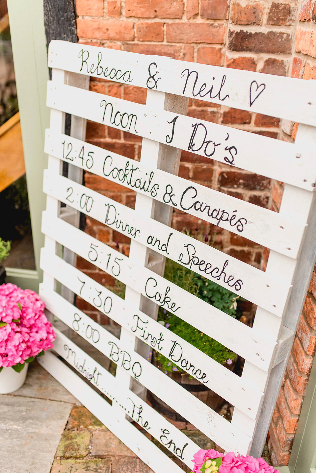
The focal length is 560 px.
hey which is further back, the weathered brick at <260, 41> or the white painted wood slat at <183, 194> weathered brick
hey which is further back, the spot at <26, 122> or the spot at <124, 269> spot at <26, 122>
hey which is further back, the spot at <273, 234> or the stone paving slab at <44, 386> stone paving slab at <44, 386>
Estimate depth: the spot at <194, 173>. Answer in metres. Round it. Digits only. 2.3
